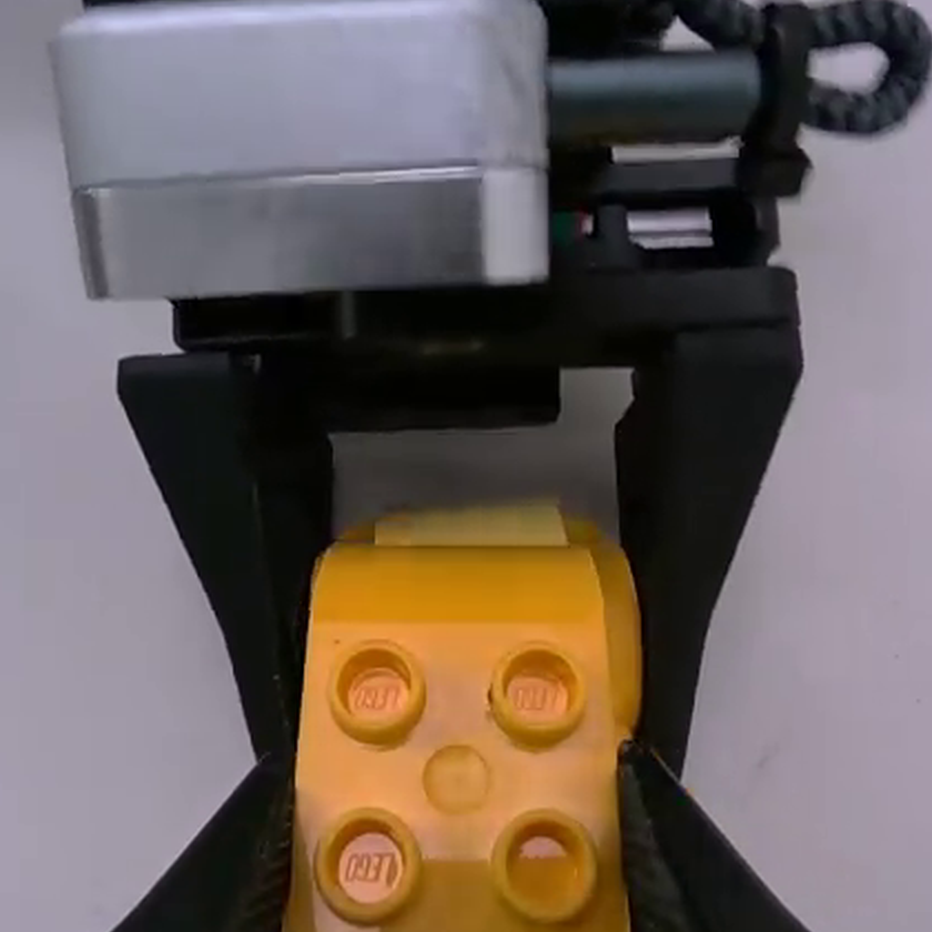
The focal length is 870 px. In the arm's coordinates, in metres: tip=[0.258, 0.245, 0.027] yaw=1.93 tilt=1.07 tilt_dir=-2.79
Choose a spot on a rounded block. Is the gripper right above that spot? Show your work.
Rounded block: pixel (462, 775)
Where the gripper would land: (454, 797)
Error right in the image ≈ 0.002 m
Error up in the image ≈ -0.002 m
Image right, in the arm's axes = (cos(yaw), sin(yaw)) = (cos(1.93), sin(1.93)) = (-0.352, 0.936)
Image up, in the arm's axes = (-sin(yaw), cos(yaw)) = (-0.936, -0.352)
Move = error right × image right + error up × image up = 0.002 × (-0.352, 0.936) + (-0.002) × (-0.936, -0.352) = (0.001, 0.003) m
New position = tip + move = (0.258, 0.245) + (0.001, 0.003) = (0.259, 0.248) m
Length of the move = √(0.001² + 0.003²) = 0.003 m
Lined up (within 0.02 m)? 0.003 < 0.02, so yes
